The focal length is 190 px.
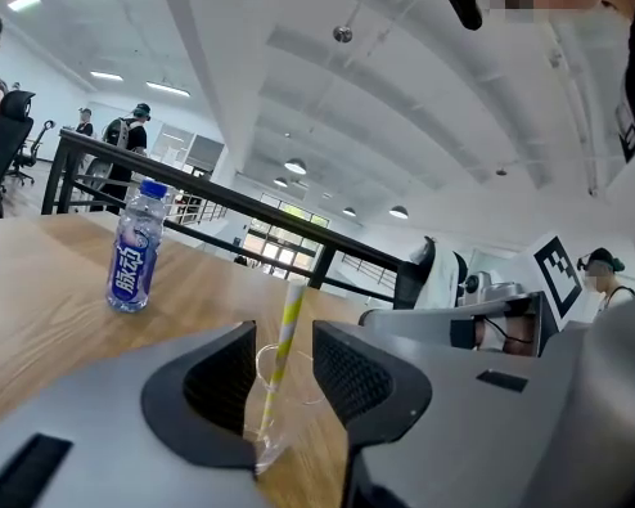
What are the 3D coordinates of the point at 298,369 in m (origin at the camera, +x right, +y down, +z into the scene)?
(-0.028, 0.212, 0.333)

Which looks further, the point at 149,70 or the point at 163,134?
the point at 163,134

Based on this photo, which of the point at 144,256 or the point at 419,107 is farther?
the point at 419,107

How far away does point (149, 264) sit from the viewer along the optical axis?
0.230 m

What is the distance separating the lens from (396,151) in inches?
173.27

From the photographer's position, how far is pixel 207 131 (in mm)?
3989

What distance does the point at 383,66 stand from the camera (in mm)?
2294

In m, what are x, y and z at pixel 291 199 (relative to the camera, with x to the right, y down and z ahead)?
(-0.912, -1.921, 6.670)

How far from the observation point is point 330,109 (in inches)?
143.00

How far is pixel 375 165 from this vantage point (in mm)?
5209

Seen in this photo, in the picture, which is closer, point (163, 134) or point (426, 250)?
point (426, 250)

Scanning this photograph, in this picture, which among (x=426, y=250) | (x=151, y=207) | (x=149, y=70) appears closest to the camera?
(x=151, y=207)

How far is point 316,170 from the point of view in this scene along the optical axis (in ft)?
19.433

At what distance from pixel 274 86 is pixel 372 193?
465.5 cm

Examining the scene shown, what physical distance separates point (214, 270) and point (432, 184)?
6346 millimetres

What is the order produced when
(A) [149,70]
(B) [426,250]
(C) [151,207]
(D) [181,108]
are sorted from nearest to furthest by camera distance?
(C) [151,207] < (B) [426,250] < (A) [149,70] < (D) [181,108]

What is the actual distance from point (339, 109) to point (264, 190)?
12.214 feet

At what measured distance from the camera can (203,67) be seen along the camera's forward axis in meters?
1.248

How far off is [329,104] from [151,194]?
4.520 m

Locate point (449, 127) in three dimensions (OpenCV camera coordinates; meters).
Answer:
(2.766, -2.419, 3.155)

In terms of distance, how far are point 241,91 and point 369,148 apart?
3.364 meters

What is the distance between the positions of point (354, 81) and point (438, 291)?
380.4cm

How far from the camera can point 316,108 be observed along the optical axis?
12.080ft
